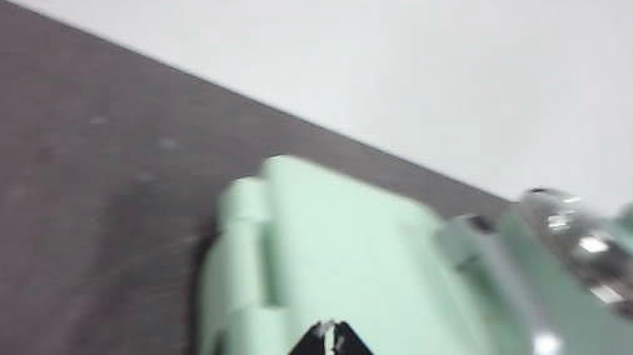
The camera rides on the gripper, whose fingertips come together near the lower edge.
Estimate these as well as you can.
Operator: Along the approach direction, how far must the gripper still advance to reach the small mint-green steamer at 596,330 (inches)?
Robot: 8.6
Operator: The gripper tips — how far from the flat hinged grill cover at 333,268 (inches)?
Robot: 8.5
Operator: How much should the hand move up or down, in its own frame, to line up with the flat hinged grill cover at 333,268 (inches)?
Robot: down 3.3
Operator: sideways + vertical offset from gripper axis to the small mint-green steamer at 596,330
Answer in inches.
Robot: right 6.9 and down 5.5
